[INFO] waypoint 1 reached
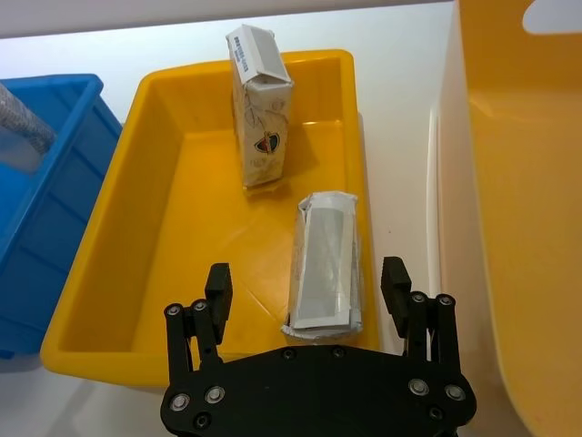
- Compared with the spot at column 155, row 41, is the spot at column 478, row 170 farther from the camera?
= No.
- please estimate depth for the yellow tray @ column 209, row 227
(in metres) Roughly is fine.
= 0.29
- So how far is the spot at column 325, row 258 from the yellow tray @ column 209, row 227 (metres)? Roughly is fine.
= 0.16
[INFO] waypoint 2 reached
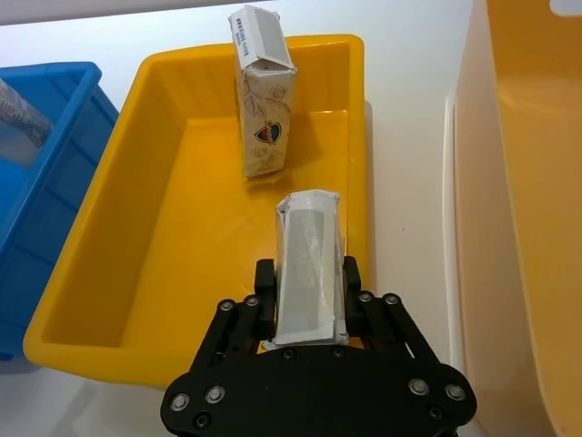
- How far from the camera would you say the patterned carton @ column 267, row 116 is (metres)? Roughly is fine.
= 0.24
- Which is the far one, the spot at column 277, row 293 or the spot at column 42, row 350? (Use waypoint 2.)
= spot at column 42, row 350
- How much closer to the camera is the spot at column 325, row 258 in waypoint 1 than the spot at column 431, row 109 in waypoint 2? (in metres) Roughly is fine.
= 0.16
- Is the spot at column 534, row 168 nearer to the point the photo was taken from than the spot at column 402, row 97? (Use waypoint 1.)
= Yes.
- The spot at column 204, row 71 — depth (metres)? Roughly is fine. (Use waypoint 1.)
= 0.29
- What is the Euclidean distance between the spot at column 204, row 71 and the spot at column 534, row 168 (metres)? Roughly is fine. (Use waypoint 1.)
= 0.28
